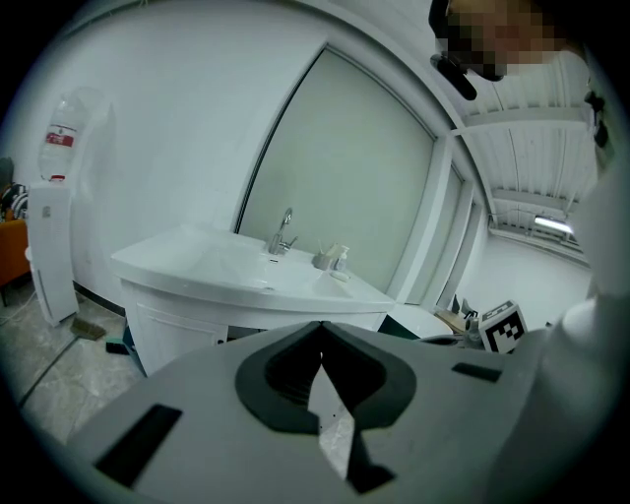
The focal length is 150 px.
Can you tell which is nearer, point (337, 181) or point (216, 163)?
point (216, 163)

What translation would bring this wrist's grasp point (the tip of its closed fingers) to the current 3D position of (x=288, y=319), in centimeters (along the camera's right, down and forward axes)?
(-9.7, 16.2, 32.2)

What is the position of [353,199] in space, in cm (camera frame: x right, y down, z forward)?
(27.8, -39.3, 109.1)

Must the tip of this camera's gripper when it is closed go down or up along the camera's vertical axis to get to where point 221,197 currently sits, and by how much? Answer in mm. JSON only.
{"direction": "up", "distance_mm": 326}

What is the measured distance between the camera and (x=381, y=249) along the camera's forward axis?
4.362 feet

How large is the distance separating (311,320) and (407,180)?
1497 mm

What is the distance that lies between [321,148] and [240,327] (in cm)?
109.8

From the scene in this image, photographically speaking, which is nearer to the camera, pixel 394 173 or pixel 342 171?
pixel 342 171

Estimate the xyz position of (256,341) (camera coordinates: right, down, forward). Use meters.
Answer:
(-0.036, 0.053, 0.075)

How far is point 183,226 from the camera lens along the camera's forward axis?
1.994 feet

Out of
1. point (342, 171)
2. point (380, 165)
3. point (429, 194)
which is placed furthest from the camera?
point (429, 194)

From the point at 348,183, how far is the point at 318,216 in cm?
34.5

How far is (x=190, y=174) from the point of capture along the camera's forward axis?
57.1cm

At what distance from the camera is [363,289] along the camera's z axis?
2.338 ft

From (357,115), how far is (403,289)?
1.673m

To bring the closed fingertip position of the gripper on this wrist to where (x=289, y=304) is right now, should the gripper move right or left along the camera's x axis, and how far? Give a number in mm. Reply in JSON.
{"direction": "left", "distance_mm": 86}

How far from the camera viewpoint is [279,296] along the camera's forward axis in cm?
37.9

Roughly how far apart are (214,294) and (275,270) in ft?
1.273

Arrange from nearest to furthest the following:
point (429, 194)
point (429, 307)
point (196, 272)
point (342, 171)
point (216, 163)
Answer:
point (196, 272), point (216, 163), point (342, 171), point (429, 194), point (429, 307)

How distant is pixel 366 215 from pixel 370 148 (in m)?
0.558

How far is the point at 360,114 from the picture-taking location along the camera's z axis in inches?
36.16

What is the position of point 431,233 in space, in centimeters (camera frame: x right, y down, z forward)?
(123.3, -17.9, 137.3)

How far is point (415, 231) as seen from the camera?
139.3 centimetres

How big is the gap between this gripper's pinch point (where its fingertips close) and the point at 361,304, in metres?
0.472

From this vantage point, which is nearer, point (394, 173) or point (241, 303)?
point (241, 303)

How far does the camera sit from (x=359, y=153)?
3.302 feet

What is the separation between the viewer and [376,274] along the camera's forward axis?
139.2cm
